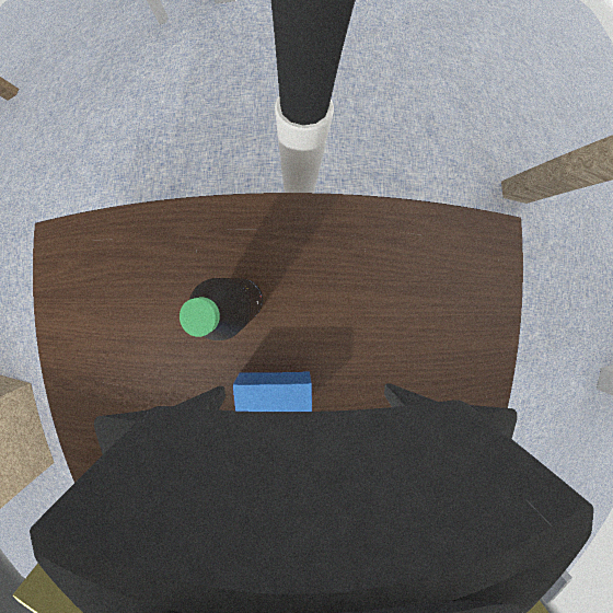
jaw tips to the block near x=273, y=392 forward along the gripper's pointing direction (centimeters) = 23.7
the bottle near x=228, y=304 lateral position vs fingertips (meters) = left by 0.064
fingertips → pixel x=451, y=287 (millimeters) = 380
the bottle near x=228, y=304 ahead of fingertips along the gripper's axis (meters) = 0.126
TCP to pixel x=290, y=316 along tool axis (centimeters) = 28.9
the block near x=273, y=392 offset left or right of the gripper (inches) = left by 1.5
